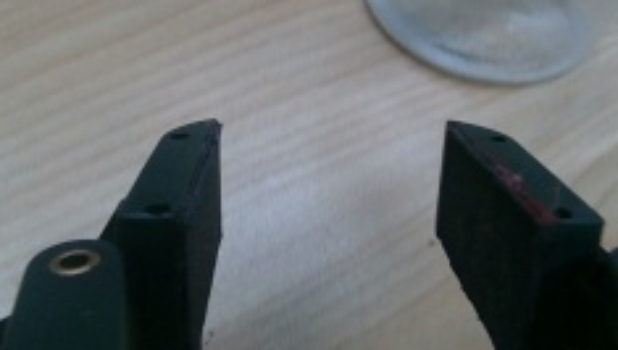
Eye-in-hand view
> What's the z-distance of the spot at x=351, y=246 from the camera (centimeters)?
approx. 14.1 centimeters
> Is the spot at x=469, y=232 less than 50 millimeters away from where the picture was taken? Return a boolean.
false
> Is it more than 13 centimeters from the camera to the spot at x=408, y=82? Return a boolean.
true
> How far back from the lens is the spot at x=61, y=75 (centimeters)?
approx. 16.0 centimeters
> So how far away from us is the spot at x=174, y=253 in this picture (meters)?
approx. 0.072 meters
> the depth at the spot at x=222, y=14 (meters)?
approx. 0.179 meters
